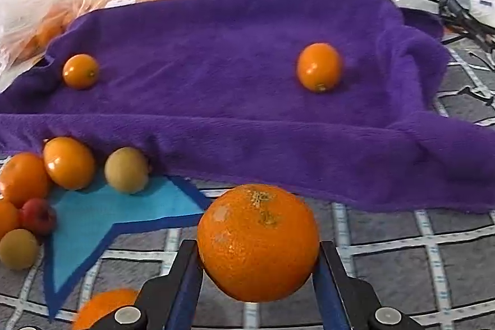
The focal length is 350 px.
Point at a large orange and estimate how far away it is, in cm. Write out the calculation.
Position in the image: (258, 242)
Edges: (197, 243), (319, 243)
Apparent size = 319 − 197 = 122 px
True size ≈ 3.8 cm
Depth = focal length × true size ÷ apparent size = 350 × 3.8 ÷ 122 = 10.9 cm
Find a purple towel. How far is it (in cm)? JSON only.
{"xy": [240, 95], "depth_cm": 24.5}
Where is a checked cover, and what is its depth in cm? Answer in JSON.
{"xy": [476, 314], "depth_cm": 11.9}
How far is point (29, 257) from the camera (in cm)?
15.9
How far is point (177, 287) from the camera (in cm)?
8.6
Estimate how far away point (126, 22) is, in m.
0.345
